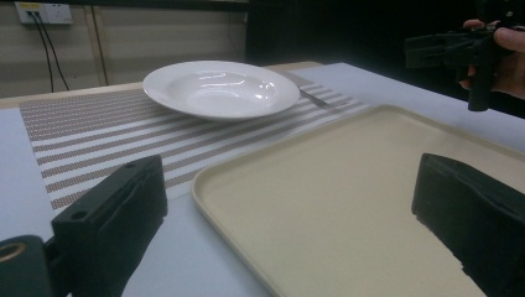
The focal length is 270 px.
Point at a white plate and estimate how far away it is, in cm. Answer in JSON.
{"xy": [213, 89], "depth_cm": 42.7}
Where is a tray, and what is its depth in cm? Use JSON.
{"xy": [305, 201], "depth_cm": 24.0}
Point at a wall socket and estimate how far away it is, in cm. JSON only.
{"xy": [61, 11], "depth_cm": 111.5}
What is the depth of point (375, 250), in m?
0.20
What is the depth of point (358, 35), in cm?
108.9
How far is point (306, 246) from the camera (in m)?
0.20
